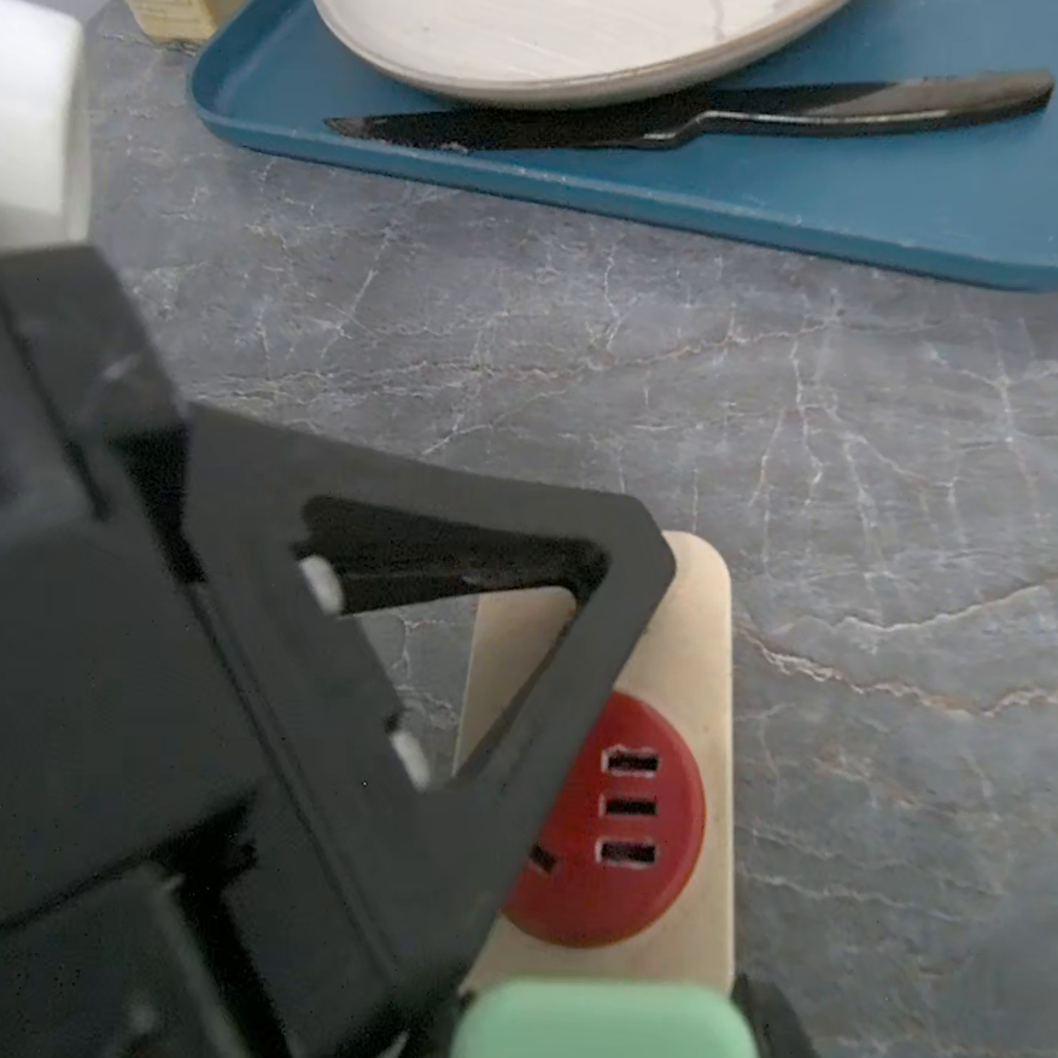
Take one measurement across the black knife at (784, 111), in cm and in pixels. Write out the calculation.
Actual span ≈ 19.8 cm
Edge pixels: (368, 139), (1052, 94)
Span in pixels = √((1052 - 368)² + (139 - 94)²) = 685 px
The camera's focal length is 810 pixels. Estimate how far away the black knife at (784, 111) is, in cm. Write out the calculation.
Depth = focal length · actual span / span in pixels = 810 · 19.8 / 685 = 23.4 cm
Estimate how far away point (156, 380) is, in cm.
6.2
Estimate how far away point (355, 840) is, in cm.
7.7
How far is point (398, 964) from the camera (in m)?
0.073
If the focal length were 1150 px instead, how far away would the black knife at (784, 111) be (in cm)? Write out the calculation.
Depth = focal length · actual span / span in pixels = 1150 · 19.8 / 685 = 33.2 cm
